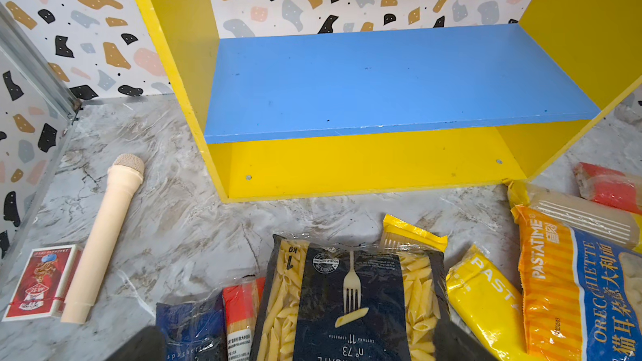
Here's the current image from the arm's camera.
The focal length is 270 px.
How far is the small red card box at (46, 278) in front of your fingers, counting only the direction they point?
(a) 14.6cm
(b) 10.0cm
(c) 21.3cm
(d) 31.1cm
c
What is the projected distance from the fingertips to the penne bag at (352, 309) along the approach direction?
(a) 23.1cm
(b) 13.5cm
b
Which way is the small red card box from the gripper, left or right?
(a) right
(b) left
b
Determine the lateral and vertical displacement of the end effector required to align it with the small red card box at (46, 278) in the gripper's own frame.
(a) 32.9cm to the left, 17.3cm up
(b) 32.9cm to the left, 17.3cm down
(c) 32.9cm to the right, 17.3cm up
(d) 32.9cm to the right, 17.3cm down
b
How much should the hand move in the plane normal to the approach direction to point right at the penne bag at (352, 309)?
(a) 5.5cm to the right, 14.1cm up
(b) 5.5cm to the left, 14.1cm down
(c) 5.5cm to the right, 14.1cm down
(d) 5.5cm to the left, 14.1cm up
c
